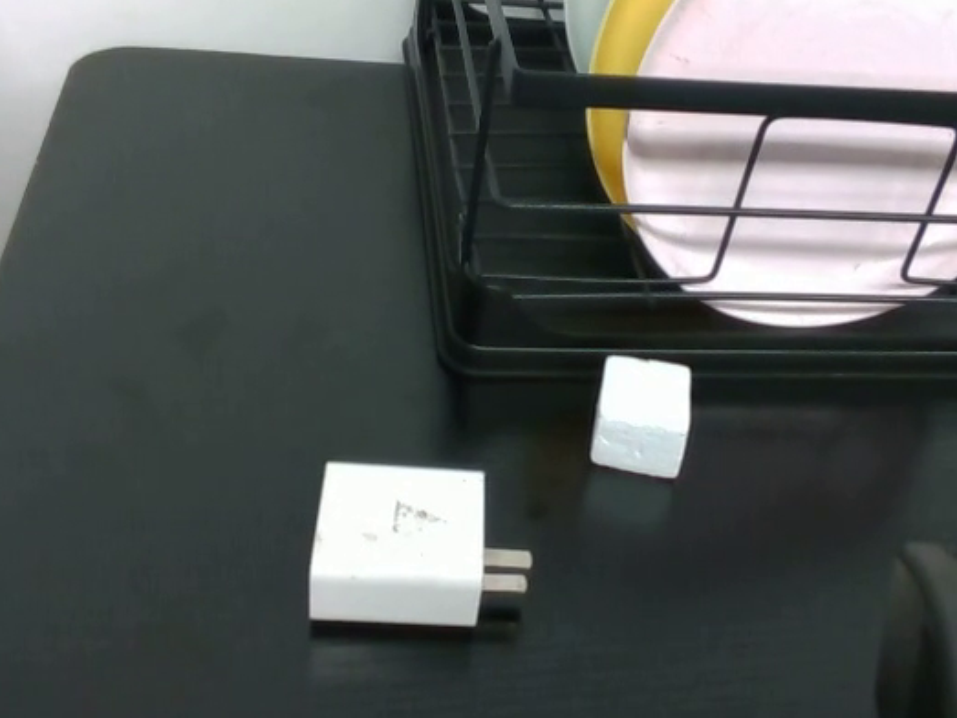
Looking at the front of a transparency of this image, is the white charger on the left or right of the white cube at pixel x=643, y=414? Left.
Reading the picture downward from its upper edge, which comes last, the white cube at pixel x=643, y=414 or the white charger? The white charger.
Which vertical line of a 3x3 composition grid lies closer to the white cube at pixel x=643, y=414: left or right? Right.
Does the part of the yellow plate at pixel x=648, y=24 fall inside the right half of the frame? Yes.
Which half, top or bottom, does the yellow plate at pixel x=648, y=24 occupy after the frame is given a three-quarter turn anticlockwise? Bottom.
